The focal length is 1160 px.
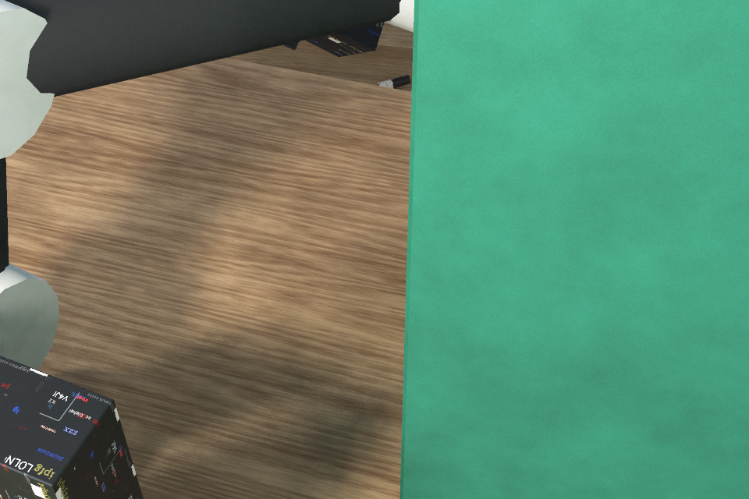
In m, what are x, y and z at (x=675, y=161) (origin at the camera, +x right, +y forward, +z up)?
(0.111, 0.427, 0.032)

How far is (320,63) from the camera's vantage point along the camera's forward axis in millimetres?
2313

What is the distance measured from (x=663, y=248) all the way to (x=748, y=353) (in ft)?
0.234

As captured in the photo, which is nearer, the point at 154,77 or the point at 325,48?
the point at 325,48

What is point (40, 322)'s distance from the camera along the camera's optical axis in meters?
0.802

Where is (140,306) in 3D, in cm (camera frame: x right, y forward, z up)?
(-21.2, 104.5, -5.1)

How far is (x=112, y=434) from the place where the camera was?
2.043ft

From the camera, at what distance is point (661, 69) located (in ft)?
1.307

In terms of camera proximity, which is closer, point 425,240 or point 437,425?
point 425,240

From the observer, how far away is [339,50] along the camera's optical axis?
1082mm

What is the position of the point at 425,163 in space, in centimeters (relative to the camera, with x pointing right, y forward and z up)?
(2.0, 46.1, 3.4)

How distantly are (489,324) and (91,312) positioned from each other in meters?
0.600

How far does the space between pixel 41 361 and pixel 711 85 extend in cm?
56.7

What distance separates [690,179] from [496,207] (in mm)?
79

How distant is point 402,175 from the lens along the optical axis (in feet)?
3.794

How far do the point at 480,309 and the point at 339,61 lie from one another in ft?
6.064

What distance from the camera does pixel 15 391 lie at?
0.614m

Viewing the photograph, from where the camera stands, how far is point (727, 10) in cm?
37.5

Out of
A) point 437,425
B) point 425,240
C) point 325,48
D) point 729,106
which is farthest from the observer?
point 325,48

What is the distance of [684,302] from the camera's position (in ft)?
1.579

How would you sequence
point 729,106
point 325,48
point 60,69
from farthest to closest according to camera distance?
point 325,48 > point 60,69 > point 729,106

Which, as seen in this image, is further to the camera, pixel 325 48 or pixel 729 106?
pixel 325 48
